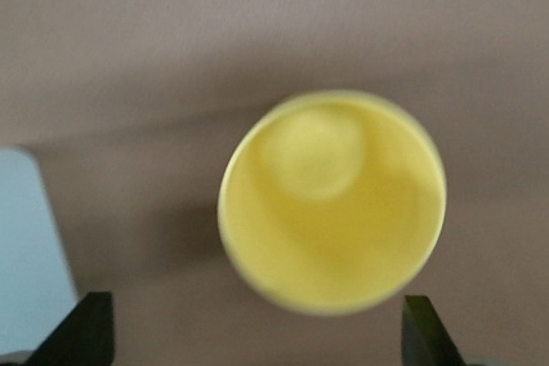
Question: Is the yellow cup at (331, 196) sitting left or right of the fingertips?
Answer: right

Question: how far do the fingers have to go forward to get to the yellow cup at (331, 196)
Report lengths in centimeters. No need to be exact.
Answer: 8

